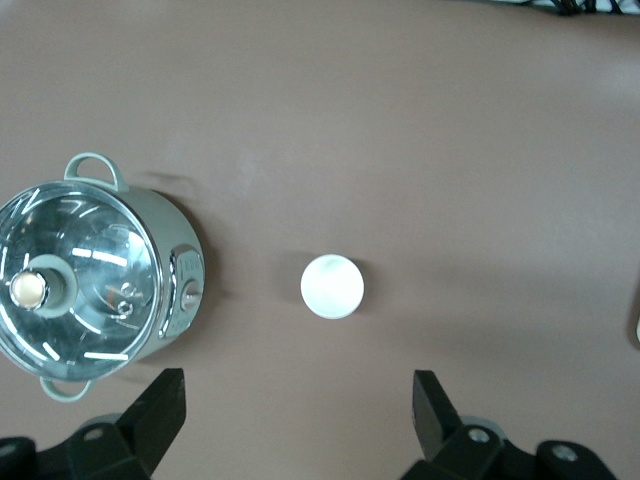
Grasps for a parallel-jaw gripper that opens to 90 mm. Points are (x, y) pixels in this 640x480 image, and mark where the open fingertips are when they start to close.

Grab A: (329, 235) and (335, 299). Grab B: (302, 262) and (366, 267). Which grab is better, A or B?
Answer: B

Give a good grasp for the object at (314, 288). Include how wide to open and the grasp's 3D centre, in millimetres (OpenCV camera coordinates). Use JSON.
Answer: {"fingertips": [[304, 265], [364, 300]], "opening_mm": 90, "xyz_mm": [14, 51, 508]}

